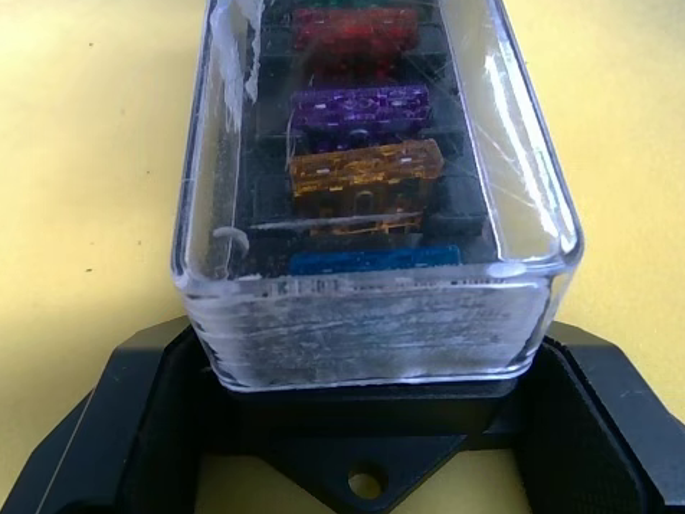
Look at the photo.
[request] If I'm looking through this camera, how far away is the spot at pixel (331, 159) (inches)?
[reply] 3.1in
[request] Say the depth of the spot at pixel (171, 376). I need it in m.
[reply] 0.069m
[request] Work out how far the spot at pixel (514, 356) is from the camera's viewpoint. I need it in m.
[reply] 0.067m
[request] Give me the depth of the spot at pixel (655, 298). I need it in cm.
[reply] 10.6cm
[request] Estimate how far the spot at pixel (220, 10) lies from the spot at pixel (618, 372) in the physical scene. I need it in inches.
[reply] 3.2in
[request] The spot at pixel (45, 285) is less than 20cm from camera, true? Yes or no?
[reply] yes
